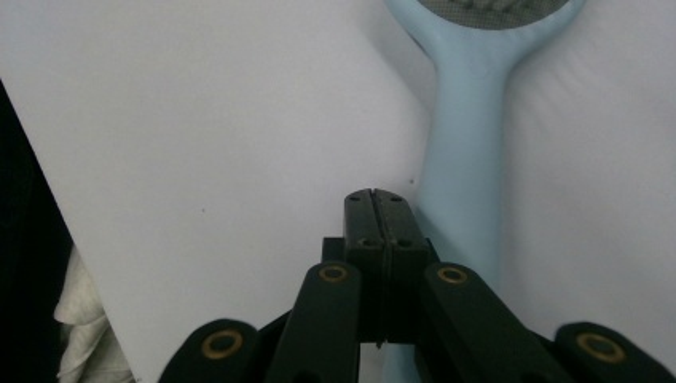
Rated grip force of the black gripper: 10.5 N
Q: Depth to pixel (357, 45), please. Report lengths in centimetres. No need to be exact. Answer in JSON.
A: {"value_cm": 13}
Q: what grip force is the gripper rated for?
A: The gripper is rated for 10.5 N.
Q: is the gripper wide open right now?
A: No, its two fingertips are closed together.
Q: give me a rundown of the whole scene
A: A black gripper with brass-coloured pivot rings reaches in from the bottom over a plain white surface. A light blue brush-like item lies partly behind it, with its head cut off at the top edge. On the left, the surface ends at a dark area with some crumpled pale fabric below.
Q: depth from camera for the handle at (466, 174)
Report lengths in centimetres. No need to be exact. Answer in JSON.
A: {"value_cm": 9}
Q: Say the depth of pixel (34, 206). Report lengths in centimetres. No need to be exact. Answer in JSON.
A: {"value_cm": 19}
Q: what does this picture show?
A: A closed black gripper over a white surface, next to a light blue item that looks like a hairbrush.
